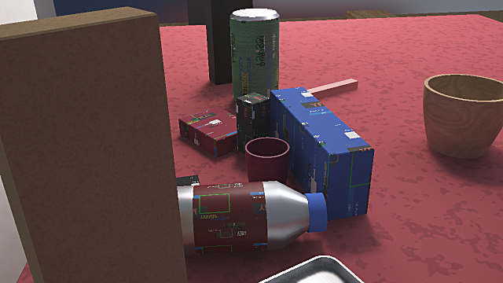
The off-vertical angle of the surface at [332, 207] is 0°.
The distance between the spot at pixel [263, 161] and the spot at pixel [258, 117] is 7.9 centimeters.
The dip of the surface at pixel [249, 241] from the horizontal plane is 81°.
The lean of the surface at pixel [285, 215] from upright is 30°.
